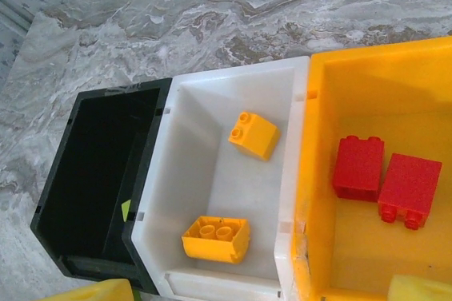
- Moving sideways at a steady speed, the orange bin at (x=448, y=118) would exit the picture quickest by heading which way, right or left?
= right
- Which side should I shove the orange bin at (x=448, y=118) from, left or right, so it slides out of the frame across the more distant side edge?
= right
